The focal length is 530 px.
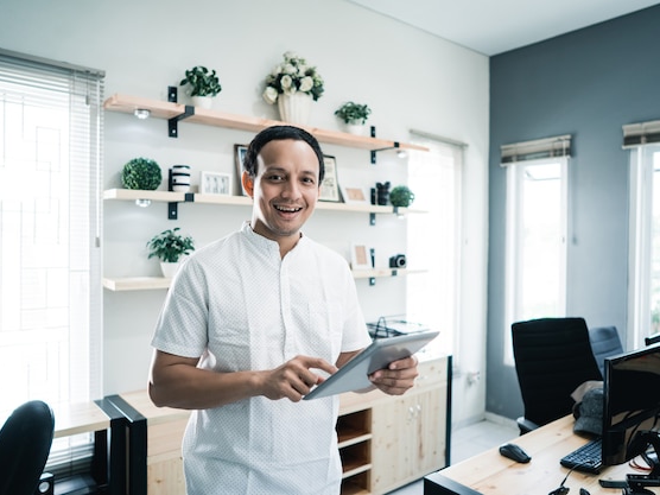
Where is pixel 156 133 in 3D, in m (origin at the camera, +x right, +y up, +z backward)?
(-0.87, 0.57, -2.67)

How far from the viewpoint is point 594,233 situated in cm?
384

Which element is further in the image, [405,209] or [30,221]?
[405,209]

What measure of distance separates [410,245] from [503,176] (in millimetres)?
1089

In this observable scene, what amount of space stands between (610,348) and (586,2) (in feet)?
7.28

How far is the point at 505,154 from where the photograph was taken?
4351 mm

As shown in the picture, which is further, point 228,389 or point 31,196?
point 31,196

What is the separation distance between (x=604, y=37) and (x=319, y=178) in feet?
10.9

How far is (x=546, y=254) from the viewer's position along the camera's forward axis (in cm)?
417

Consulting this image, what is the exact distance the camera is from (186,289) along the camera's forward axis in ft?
4.11

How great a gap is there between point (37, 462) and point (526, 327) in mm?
2099

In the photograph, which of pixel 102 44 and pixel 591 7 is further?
pixel 591 7

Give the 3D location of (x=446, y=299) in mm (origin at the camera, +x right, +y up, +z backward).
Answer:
(931, -416, -4256)

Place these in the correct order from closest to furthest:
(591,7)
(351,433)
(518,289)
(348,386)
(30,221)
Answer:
1. (348,386)
2. (30,221)
3. (351,433)
4. (591,7)
5. (518,289)

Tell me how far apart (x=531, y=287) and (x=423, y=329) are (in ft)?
4.13

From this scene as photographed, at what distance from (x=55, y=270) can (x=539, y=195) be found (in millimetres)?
3456

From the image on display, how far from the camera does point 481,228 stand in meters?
4.48

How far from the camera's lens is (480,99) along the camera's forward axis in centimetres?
446

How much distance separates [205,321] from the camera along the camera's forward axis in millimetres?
1274

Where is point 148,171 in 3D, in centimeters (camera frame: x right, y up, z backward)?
(-84, 35, -247)

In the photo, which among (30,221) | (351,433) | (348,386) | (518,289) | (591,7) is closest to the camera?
(348,386)

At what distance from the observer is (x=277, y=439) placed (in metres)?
1.27

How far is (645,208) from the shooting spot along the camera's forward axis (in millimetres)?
3618
